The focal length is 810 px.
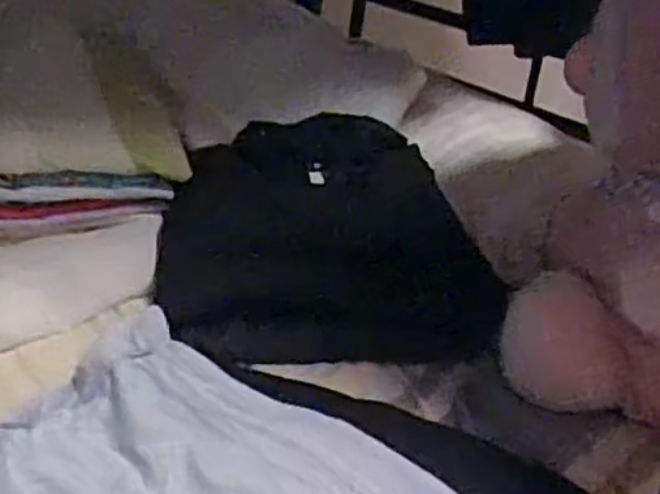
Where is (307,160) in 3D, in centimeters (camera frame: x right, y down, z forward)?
(-2.5, -9.6, 89.7)

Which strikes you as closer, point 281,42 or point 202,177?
point 202,177

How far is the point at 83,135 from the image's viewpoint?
0.78 metres

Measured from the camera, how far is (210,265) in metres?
0.79

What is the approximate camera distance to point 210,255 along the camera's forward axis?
79.5 centimetres

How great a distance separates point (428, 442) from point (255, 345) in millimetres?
178

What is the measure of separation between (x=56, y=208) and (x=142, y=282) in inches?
4.36

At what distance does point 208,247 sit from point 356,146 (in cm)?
21.8

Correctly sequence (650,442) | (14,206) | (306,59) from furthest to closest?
1. (306,59)
2. (14,206)
3. (650,442)

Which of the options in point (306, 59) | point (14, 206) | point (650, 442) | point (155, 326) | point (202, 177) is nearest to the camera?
point (650, 442)

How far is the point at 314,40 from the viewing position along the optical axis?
1.03 meters

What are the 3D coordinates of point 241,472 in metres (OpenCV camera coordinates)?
(-0.062, 0.159, 0.568)

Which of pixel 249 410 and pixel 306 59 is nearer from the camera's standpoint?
pixel 249 410

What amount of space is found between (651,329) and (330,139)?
42.8 cm

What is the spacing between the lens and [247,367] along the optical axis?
0.69 meters

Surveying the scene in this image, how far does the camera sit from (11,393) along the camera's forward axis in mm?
634

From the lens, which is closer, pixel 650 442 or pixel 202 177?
pixel 650 442

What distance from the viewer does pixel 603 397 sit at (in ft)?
2.08

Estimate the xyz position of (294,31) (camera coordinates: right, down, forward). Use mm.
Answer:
(-45, -274, 1027)

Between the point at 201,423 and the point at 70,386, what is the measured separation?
0.12m

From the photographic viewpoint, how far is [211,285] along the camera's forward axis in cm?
77.0

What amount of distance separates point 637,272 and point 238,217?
0.39 metres

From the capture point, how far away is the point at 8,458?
1.816 ft
